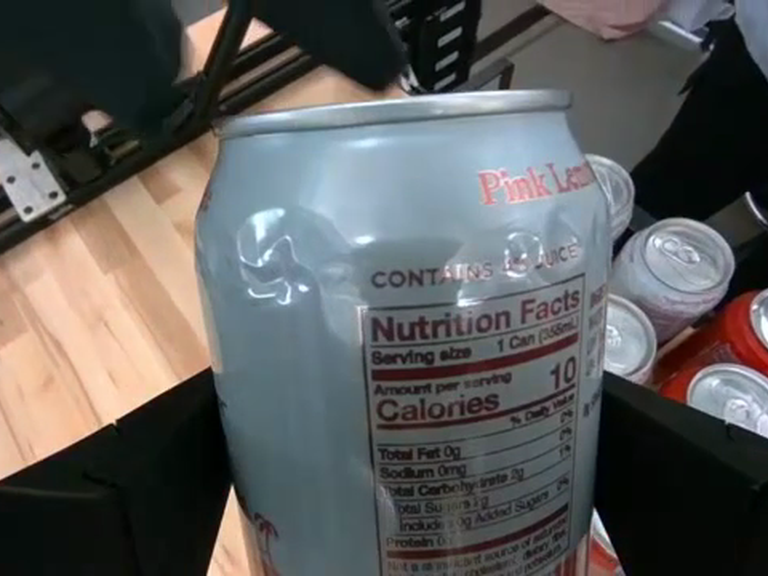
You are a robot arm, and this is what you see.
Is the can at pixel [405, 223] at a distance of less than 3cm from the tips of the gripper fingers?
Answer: no
